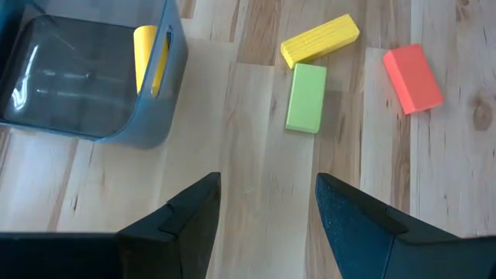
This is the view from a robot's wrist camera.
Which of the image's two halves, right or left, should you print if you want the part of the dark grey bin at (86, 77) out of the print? right
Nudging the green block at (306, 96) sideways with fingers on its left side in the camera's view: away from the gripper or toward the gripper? away from the gripper
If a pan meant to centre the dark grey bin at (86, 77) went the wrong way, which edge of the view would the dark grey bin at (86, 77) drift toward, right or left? left
